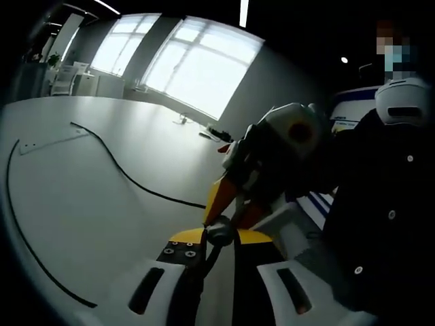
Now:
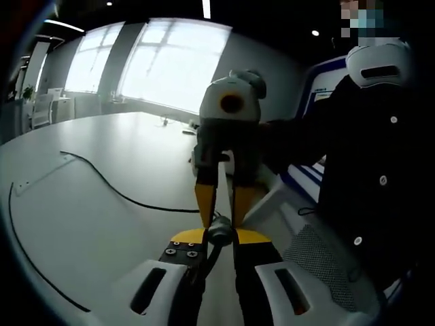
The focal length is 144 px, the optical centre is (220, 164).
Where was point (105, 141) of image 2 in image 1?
[121, 124]
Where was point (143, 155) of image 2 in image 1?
[157, 147]
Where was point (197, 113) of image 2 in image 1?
[216, 119]
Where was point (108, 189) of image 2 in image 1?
[116, 169]
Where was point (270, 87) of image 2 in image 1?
hidden
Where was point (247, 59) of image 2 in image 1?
[274, 75]
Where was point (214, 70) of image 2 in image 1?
[240, 80]
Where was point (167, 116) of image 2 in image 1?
[187, 115]
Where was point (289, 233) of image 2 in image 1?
[289, 250]
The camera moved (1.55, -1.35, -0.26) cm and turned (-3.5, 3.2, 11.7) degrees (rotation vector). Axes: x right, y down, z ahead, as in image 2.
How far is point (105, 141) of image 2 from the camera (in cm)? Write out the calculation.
Match in image 1: (121, 124)
Lens distortion: too large to triangulate
Depth by eye ≈ 52.6 cm
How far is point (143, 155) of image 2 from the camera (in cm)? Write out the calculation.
Match in image 1: (157, 147)
Lens distortion: too large to triangulate
Depth by eye ≈ 55.0 cm
